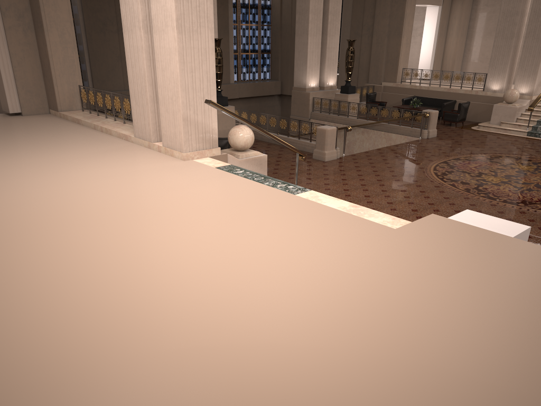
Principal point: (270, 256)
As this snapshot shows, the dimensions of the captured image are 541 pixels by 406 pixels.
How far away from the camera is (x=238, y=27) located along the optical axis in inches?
917

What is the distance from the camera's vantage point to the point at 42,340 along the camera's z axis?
315cm

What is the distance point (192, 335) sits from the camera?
3227mm

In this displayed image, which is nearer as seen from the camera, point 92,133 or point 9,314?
point 9,314

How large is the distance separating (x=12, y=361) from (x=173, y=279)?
4.51ft

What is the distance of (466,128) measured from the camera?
16443 mm

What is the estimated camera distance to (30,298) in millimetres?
3647

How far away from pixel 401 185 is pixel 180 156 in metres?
4.86

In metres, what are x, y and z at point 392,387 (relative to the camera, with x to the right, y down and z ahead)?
(0.73, 0.78, 2.77)

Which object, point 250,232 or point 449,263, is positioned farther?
point 250,232

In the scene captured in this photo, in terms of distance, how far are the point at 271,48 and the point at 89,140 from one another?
735 inches

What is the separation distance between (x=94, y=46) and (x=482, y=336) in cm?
1959

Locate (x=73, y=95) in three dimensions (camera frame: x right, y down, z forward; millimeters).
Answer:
(-4929, -4007, 11628)

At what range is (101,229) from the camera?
16.3 ft

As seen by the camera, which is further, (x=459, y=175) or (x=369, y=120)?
(x=369, y=120)

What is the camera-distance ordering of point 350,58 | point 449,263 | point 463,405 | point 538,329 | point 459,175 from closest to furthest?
point 463,405
point 538,329
point 449,263
point 459,175
point 350,58

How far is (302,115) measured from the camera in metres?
18.2

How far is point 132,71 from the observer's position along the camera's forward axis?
820 centimetres

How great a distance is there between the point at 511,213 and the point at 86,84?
17.2 meters

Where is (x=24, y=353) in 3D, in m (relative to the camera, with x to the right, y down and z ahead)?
(-1.60, 0.63, 3.02)

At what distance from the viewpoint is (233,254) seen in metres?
4.45

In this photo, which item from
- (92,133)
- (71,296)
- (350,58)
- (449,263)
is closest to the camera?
(71,296)

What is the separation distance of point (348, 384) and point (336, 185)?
7558 mm
